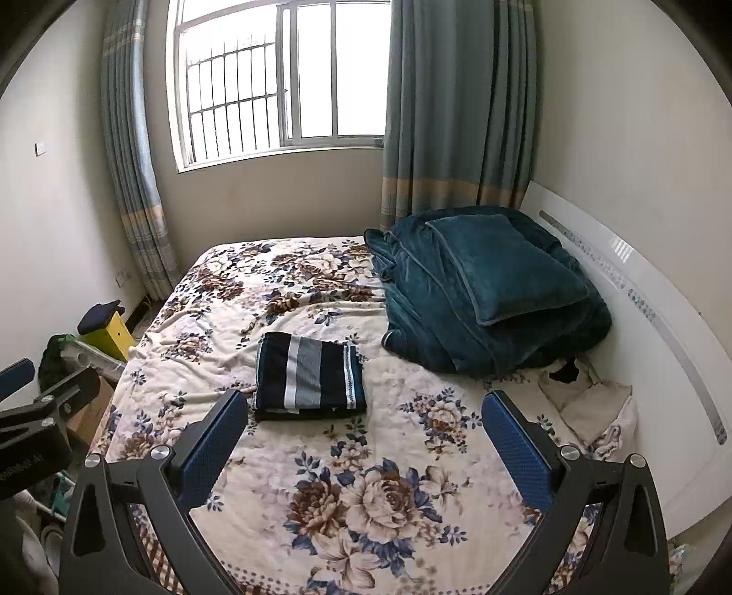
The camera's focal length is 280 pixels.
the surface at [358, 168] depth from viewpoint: 1.635 metres
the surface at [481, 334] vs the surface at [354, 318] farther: the surface at [354, 318]
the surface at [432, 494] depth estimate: 0.619 metres
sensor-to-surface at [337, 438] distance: 0.736 metres
